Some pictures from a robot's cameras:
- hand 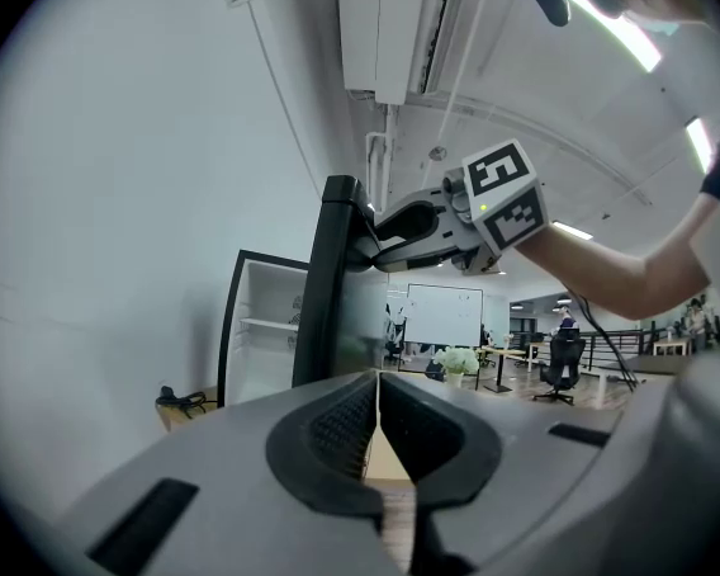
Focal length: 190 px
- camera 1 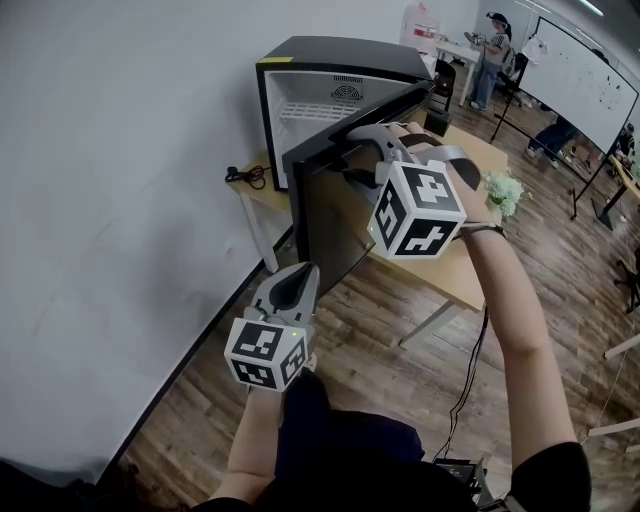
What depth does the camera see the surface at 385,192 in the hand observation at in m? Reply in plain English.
Its depth is about 2.469 m.
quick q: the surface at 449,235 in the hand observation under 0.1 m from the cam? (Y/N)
N
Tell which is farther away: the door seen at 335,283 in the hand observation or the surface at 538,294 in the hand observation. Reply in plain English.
I think the surface at 538,294 in the hand observation.
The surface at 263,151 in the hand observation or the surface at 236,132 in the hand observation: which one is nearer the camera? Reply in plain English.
The surface at 236,132 in the hand observation is closer.
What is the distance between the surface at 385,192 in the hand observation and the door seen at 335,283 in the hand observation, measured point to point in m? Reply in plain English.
It comes to 2.707 m.
